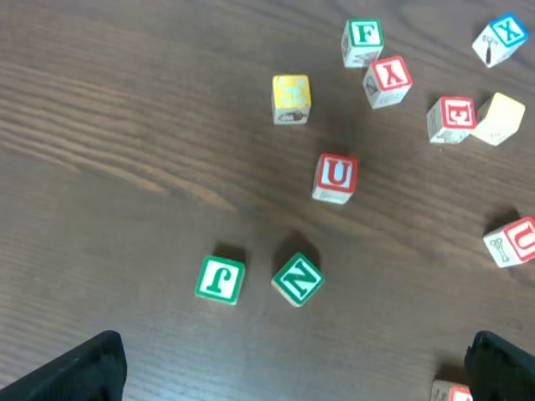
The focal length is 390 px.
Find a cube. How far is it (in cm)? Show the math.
Position in the image: (502, 37)
Opposite edges: (486, 26), (513, 53)
Size in the image = √((513 − 486)² + (53 − 26)²) = 38 px
Real size ≈ 3.5 cm
Depth = focal length × real size / size in the image = 390 × 3.5 / 38 = 35.9 cm
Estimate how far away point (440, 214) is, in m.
0.344
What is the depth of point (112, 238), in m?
0.314
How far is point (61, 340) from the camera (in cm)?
29.2
